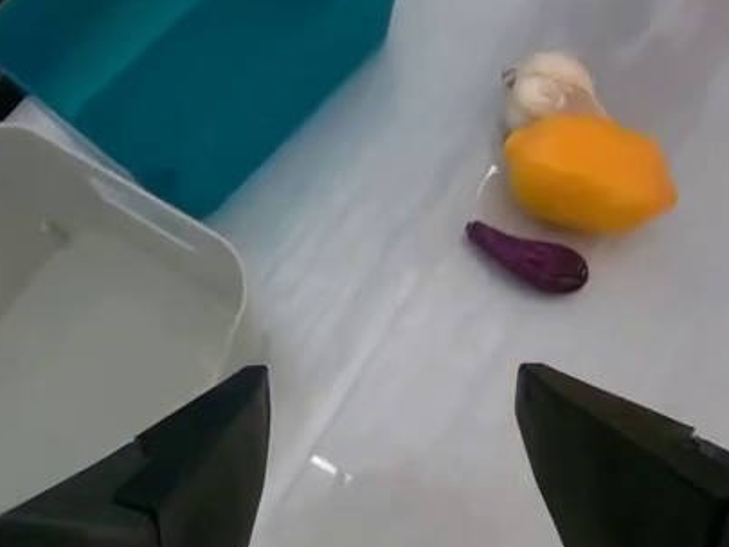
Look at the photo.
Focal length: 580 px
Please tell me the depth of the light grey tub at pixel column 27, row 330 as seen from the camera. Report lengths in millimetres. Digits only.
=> 277
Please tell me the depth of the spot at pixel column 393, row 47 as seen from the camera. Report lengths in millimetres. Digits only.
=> 338
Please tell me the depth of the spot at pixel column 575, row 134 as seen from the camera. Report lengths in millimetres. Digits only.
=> 265
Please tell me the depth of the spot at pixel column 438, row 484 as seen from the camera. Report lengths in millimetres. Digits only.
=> 252
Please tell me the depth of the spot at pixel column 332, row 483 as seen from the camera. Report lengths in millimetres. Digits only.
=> 252
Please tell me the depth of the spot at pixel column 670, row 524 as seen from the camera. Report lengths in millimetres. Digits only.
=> 65
